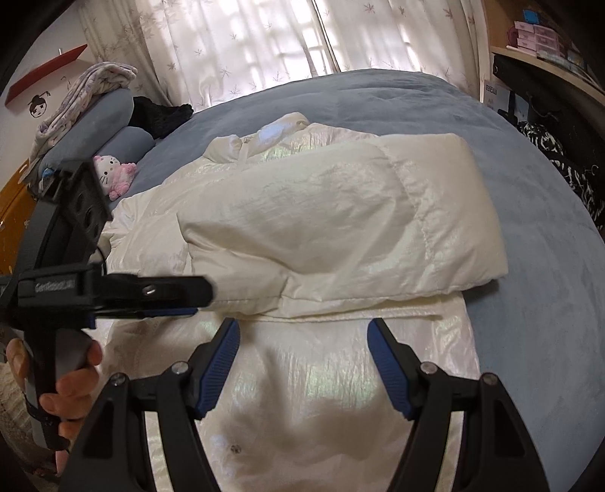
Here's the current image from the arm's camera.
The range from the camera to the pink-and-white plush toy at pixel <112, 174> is 60.0 cm.
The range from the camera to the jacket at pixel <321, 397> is 14.0 cm.
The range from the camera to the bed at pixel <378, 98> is 55.4 cm.
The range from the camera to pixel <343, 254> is 16.5 cm.
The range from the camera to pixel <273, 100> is 76.8 cm.
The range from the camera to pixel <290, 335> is 17.3 cm.
